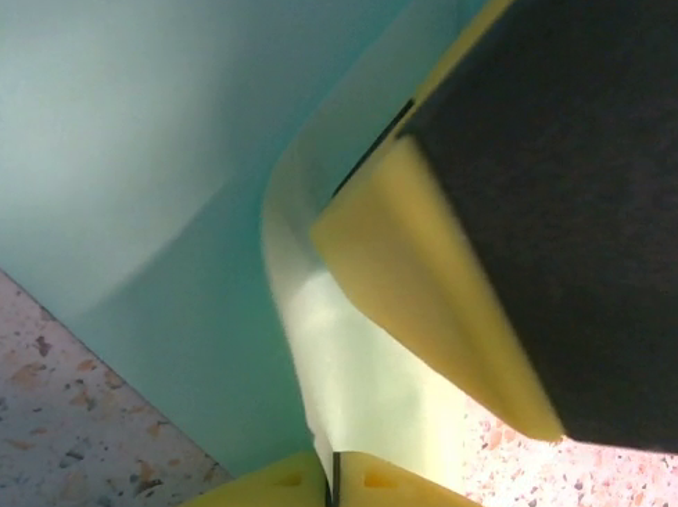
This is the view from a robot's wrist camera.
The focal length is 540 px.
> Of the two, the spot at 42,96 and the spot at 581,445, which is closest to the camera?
the spot at 42,96
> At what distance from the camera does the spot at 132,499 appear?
approx. 3.1 inches
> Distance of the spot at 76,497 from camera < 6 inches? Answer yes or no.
yes
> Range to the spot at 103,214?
approx. 3.1 inches
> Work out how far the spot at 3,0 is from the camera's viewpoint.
approx. 2.9 inches
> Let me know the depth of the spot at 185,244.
approx. 3.3 inches
